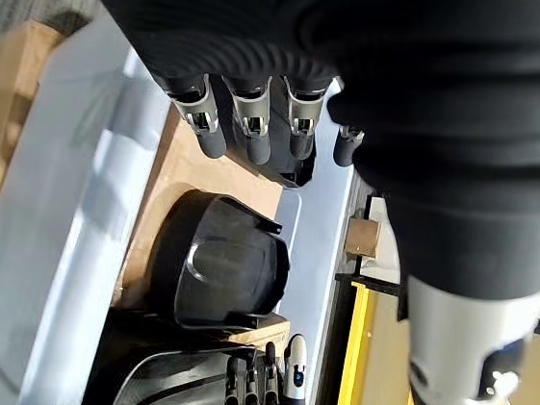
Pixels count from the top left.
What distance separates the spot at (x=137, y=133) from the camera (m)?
0.186 metres.

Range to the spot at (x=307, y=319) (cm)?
46.6 centimetres.

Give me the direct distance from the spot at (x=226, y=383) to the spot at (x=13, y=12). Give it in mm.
675 millimetres.

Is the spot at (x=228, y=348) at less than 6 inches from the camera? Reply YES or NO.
NO.

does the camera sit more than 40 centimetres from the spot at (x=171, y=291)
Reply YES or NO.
NO.

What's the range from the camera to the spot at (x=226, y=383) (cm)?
29.1 centimetres.

